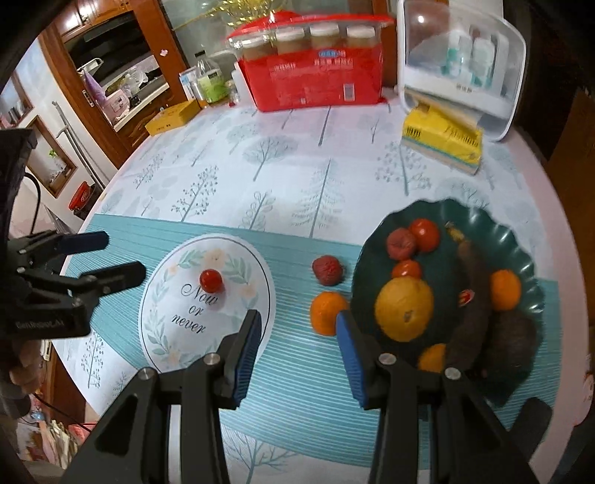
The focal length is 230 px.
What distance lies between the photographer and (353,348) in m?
0.086

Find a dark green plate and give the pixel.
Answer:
(496, 245)

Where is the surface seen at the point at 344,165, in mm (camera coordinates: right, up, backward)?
(69, 134, -312)

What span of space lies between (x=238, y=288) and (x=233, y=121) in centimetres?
42.0

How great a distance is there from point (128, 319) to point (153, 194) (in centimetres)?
25.2

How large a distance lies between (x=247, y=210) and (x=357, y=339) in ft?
0.821

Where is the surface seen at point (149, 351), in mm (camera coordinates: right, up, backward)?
(-190, -122, -226)

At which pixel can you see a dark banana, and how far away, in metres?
(470,309), 0.148 metres

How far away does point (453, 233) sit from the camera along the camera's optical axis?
0.662 ft

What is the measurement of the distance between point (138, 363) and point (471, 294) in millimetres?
385

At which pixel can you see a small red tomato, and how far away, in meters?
(211, 280), 0.235 meters

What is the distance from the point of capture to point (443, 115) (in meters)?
0.246

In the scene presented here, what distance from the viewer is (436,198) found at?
25.7cm

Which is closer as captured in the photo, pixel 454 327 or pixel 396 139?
pixel 454 327

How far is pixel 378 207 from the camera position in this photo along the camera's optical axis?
266mm

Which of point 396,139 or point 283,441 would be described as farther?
point 396,139

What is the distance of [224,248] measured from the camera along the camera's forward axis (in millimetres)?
278

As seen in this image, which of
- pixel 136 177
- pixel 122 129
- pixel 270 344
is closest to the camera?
pixel 270 344

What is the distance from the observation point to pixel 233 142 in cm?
40.4

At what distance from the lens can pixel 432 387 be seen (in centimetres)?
6.2

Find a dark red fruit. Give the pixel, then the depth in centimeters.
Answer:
[327,270], 21.2 centimeters
